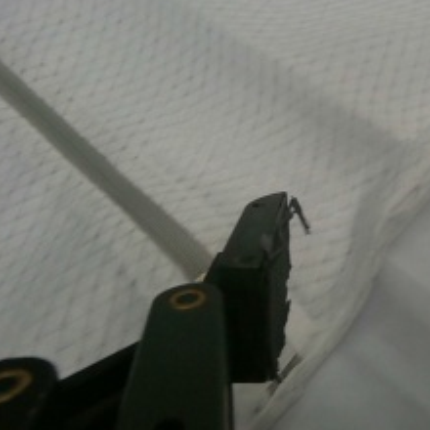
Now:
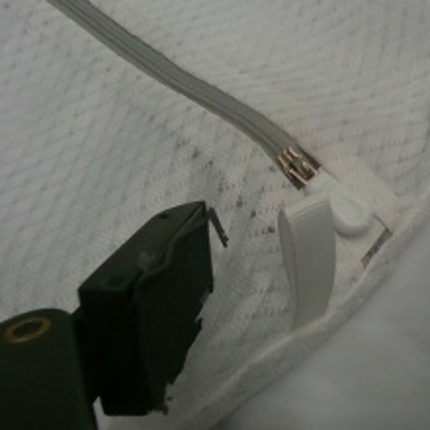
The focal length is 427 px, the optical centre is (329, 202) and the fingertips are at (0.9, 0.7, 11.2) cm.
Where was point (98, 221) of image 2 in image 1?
[21, 336]
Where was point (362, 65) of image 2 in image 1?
[294, 176]
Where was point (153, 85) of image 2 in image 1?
[92, 192]
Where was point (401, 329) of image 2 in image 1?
out of view
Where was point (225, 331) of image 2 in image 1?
out of view
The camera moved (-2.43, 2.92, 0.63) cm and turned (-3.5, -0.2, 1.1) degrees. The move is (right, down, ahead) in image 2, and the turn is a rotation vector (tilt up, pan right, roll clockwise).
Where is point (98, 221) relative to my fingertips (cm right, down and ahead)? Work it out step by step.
In image 1: (21, 336)
Lens distortion: small
With the camera's turn undone = (21, 336) rotated by (3.5, 0.2, -1.1) degrees = (31, 313)
Parallax in y = 313 − 221 = 92 px
Pixels from centre = 313 − 202 = 111 px
Depth = (focal length × move down − pixels from centre × move ahead) / parallax = (427 × 2.92 − 111 × 0.63) / 92 = (1246.84 − 69.93) / 92 = 1176.91 / 92 = 12.8 cm
Right of the camera = (x − centre x) × depth / focal length = (98 − 329) × 12.8 / 427 = -6.9 cm
Down from the camera = (y − centre y) × depth / focal length = (221 − 202) × 12.8 / 427 = 0.6 cm
From the fingertips = (right, down, depth) − fingertips = (-6.9, 0.6, 12.8) − (0.9, 0.7, 11.2) = (-7.8, -0.1, 1.6) cm
If I closed now, would that point be between the fingertips? no
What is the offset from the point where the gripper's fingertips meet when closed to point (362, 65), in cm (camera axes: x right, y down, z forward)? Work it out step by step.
In image 1: (294, 176)
Lens distortion: small
With the camera's turn undone = (294, 176) rotated by (3.5, 0.2, -1.1) degrees = (295, 150)
Parallax in y = 150 − 65 = 85 px
Pixels from centre = 150 − 202 = -52 px
Depth = (focal length × move down − pixels from centre × move ahead) / parallax = (427 × 2.92 − (-52) × 0.63) / 85 = (1246.84 − (-32.76)) / 85 = 1279.6 / 85 = 15.1 cm
Right of the camera = (x − centre x) × depth / focal length = (362 − 329) × 15.1 / 427 = 1.2 cm
Down from the camera = (y − centre y) × depth / focal length = (65 − 202) × 15.1 / 427 = -4.8 cm
From the fingertips = (right, down, depth) − fingertips = (1.2, -4.8, 15.1) − (0.9, 0.7, 11.2) = (0.3, -5.5, 3.9) cm
If I closed now, would that point be between the fingertips? no
